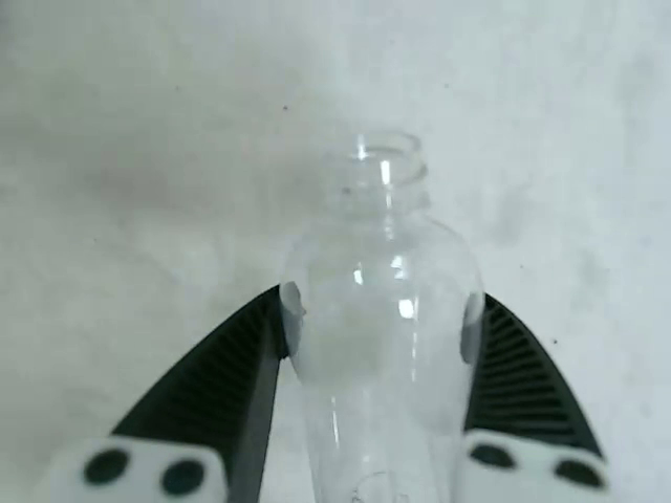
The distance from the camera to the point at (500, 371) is 10.1cm.
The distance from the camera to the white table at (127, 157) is 13.7cm.
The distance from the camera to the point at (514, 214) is 14.0cm.
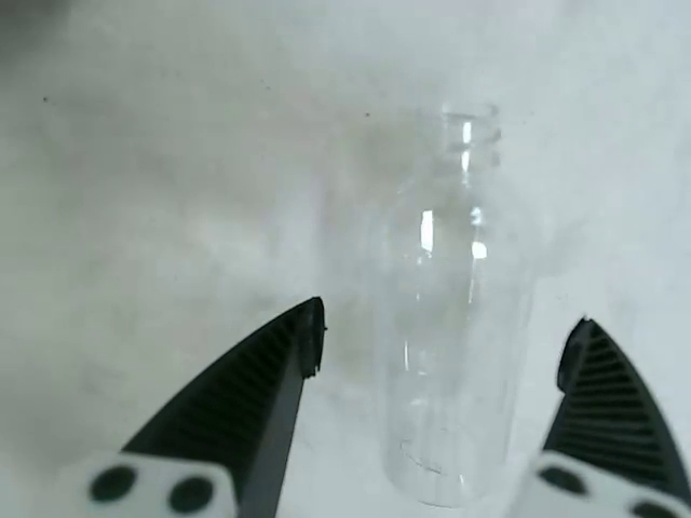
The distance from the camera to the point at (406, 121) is 13.0cm.
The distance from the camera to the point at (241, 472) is 8.1cm.
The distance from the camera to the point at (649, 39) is 11.8cm.
